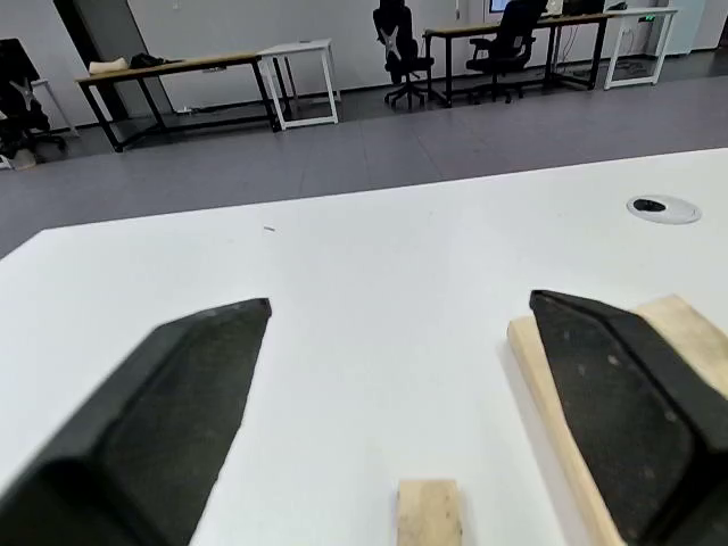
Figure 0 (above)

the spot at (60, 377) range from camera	27.1 cm
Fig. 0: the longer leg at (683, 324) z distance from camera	23.0 cm
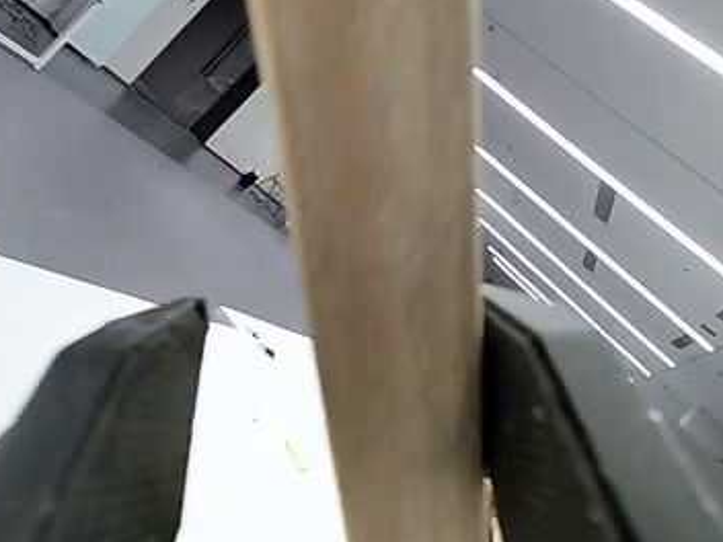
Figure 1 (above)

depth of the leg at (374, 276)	7.7 cm
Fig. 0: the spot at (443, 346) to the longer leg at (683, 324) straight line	15.9 cm
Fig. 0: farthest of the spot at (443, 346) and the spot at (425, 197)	the spot at (425, 197)
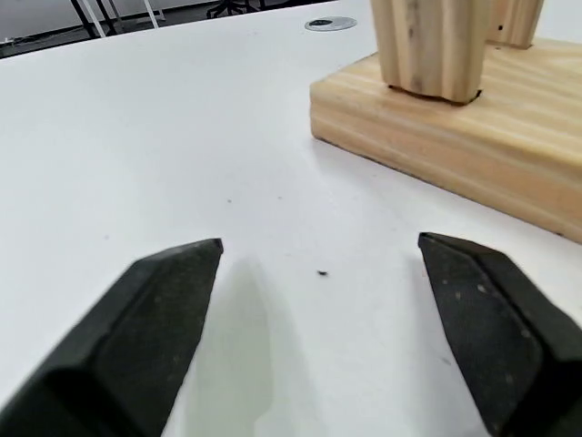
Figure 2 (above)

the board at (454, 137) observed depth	11.4 cm
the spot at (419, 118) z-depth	12.1 cm
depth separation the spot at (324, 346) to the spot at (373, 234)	2.7 cm
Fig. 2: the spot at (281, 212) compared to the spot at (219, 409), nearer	the spot at (219, 409)
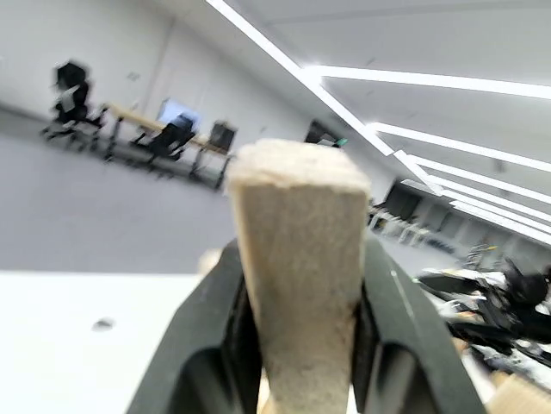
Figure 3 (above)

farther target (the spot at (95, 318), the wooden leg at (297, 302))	the spot at (95, 318)
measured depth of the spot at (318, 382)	7.0 cm
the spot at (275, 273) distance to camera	5.7 cm
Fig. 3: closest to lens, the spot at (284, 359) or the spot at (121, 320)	the spot at (284, 359)
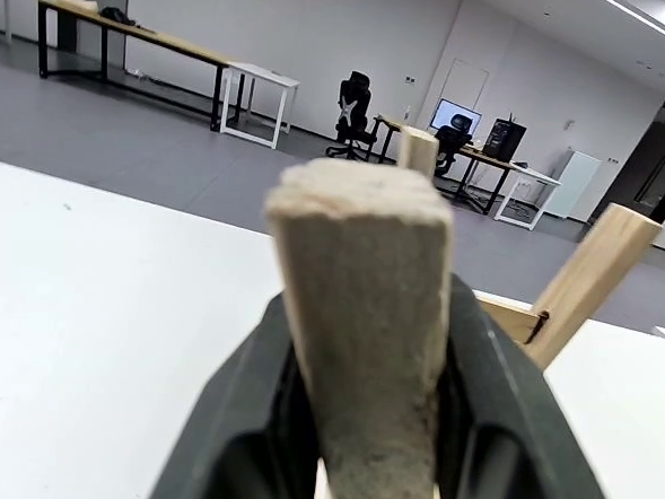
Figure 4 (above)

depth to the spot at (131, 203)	46.4 cm
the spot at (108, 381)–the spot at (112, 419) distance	3.2 cm
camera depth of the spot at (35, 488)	18.6 cm
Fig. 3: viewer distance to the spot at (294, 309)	6.0 cm
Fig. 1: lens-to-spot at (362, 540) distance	9.1 cm
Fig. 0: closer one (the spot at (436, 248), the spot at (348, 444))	the spot at (348, 444)
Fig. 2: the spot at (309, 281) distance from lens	10.1 cm
